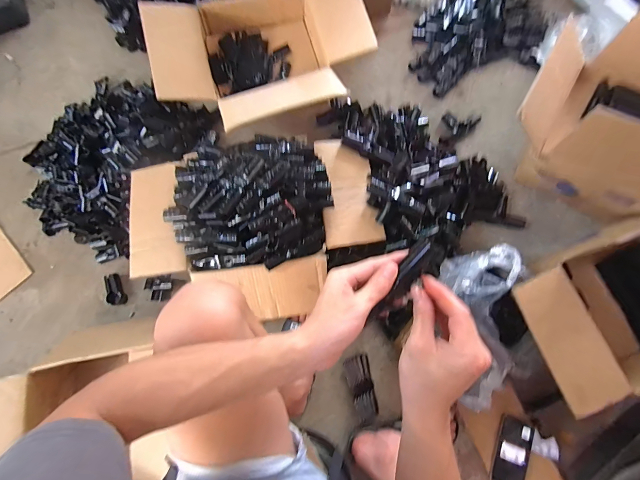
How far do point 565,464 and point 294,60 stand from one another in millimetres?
1250

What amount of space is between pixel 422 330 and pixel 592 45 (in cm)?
111.3

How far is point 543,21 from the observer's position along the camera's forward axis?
93.4cm

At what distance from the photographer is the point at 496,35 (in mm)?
949

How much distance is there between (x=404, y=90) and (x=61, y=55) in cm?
106.4

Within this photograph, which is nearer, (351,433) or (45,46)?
(351,433)

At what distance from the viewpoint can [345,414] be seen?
0.71m

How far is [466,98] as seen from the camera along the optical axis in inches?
37.01

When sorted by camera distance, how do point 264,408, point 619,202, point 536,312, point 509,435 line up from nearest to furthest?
point 264,408, point 536,312, point 509,435, point 619,202

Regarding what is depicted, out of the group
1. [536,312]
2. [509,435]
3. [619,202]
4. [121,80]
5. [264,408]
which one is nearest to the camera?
[264,408]

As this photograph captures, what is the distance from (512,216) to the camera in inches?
31.59

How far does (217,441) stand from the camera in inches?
16.45

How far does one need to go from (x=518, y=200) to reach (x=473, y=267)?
0.31 meters

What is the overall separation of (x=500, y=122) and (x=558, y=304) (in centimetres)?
55.6

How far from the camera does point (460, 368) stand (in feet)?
0.92

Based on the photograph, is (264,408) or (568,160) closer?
(264,408)

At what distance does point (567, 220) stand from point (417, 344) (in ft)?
2.51

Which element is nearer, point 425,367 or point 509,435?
point 425,367

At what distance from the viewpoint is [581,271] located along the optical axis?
764 mm

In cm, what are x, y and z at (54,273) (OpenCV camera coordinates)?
(-71.9, 9.1, 82.0)

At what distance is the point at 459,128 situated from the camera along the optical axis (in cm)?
87.0

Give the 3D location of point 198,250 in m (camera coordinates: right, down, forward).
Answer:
(-0.263, 0.024, 0.656)

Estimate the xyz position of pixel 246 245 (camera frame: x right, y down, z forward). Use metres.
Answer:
(-0.156, 0.011, 0.638)
